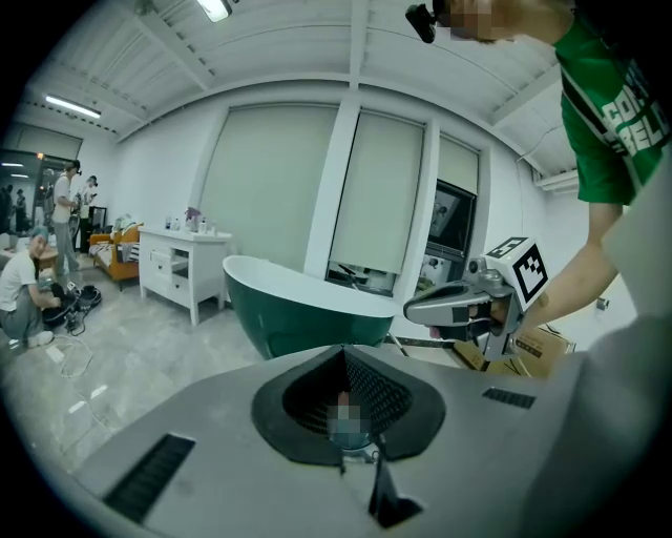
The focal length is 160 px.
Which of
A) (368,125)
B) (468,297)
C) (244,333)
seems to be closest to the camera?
(468,297)

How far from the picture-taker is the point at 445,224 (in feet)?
5.51

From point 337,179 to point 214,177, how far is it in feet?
5.15

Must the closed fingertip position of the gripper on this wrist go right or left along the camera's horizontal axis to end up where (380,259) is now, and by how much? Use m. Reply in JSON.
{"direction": "right", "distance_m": 0.433}

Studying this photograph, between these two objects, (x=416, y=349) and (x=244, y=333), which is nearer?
(x=244, y=333)

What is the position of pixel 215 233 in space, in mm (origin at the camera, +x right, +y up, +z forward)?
(-1258, 364, 1360)

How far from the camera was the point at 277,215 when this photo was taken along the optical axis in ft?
5.23

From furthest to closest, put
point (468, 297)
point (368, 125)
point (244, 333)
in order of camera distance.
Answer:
point (368, 125) > point (244, 333) > point (468, 297)

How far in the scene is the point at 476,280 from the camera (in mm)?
176

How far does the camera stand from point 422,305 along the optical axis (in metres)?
0.18

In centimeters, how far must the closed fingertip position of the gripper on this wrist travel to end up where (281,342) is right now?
92.0

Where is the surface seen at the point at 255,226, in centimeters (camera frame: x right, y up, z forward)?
(-92.5, 47.8, 160.9)

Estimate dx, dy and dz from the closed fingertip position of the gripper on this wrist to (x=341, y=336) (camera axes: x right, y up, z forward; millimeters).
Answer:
(8, -353, 801)

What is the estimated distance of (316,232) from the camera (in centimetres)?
145.3

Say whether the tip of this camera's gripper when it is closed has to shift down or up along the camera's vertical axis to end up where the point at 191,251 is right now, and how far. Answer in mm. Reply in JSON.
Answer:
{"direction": "up", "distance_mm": 197}

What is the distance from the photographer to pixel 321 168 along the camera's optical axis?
4.991 ft

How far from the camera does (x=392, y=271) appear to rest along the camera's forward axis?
166.4cm

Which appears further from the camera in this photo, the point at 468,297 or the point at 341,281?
the point at 341,281

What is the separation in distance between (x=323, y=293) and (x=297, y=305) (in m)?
0.59

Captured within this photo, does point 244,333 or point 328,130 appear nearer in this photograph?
point 244,333

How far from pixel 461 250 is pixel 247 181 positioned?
270.7 centimetres

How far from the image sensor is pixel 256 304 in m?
0.78

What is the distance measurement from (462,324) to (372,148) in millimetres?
1943

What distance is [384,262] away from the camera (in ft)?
5.42

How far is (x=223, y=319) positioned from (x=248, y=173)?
161.9 centimetres

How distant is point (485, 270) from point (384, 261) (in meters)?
1.52

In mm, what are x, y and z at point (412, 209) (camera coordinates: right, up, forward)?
(790, 649, 1571)
